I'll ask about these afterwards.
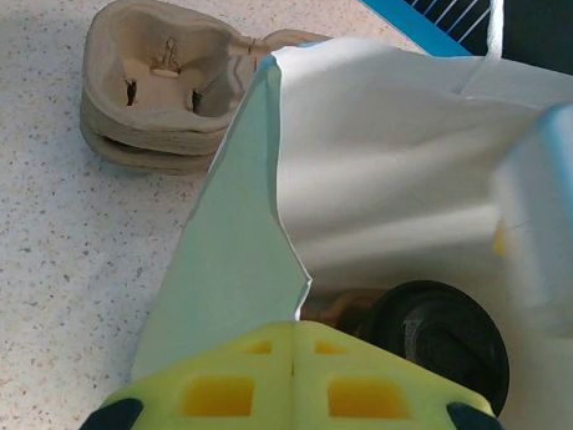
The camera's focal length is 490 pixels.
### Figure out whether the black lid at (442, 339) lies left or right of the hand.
right

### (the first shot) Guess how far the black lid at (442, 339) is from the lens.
27.7 cm

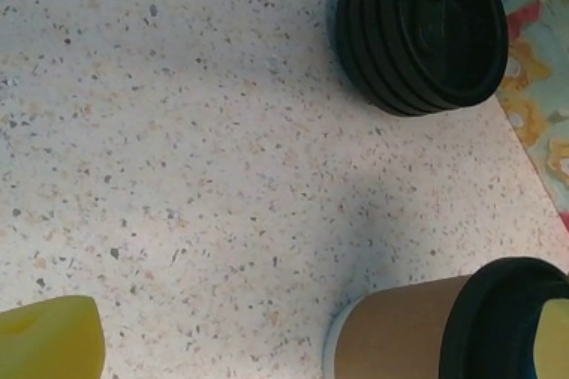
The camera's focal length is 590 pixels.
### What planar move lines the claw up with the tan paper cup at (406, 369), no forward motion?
right 3.2 cm and down 10.6 cm

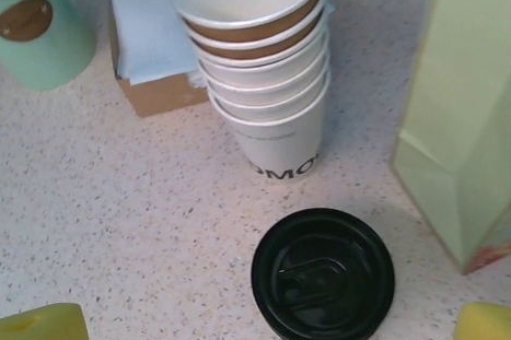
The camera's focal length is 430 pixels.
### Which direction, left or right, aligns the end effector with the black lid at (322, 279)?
right

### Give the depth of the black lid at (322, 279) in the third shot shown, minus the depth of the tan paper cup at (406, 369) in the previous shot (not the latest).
7.4 cm

